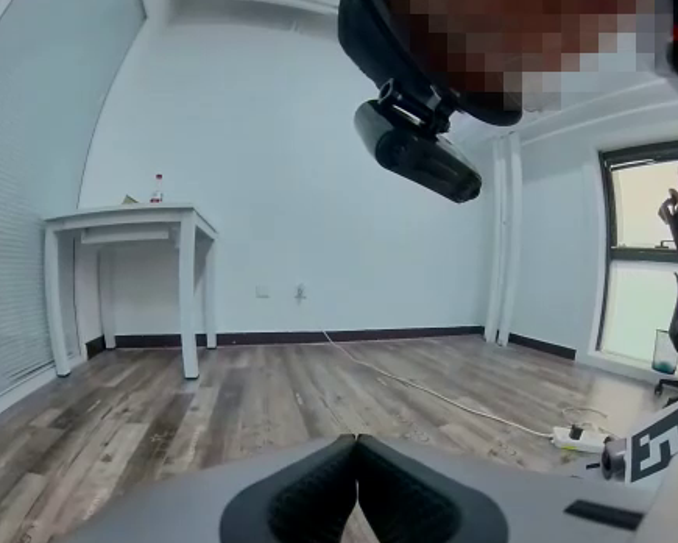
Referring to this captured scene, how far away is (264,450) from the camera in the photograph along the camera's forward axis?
48.7cm

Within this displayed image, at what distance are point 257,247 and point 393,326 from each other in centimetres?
119.6

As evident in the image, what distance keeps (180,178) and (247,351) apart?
47.00 inches

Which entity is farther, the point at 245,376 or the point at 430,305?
the point at 430,305

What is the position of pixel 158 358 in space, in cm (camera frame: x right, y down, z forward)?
(-103.5, 44.6, 109.6)

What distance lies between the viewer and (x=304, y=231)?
163.4 centimetres

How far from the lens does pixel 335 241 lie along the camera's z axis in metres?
1.703

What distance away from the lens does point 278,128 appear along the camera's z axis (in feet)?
5.177

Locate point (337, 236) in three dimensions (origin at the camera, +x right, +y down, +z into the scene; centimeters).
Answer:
(-1.2, -25.3, 170.4)

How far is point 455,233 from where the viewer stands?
2.057 metres

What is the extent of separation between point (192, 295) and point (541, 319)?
2428mm

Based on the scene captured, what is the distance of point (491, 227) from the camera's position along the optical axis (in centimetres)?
223.2

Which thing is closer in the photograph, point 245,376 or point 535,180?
point 245,376

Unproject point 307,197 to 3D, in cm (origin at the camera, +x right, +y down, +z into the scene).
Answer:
(-21.6, -51.8, 164.2)

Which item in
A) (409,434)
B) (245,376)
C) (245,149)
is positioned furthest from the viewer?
(245,149)

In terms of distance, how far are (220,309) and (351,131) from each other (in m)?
1.604

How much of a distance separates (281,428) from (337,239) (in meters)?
1.318

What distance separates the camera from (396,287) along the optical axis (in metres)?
1.852

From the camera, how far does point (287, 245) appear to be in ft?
5.233

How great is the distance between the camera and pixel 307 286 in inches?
64.41

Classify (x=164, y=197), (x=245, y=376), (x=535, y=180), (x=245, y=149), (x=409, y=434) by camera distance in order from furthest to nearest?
(x=535, y=180) → (x=245, y=149) → (x=164, y=197) → (x=245, y=376) → (x=409, y=434)

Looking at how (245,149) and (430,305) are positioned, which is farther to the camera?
(430,305)

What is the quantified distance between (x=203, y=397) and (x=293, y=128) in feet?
5.689
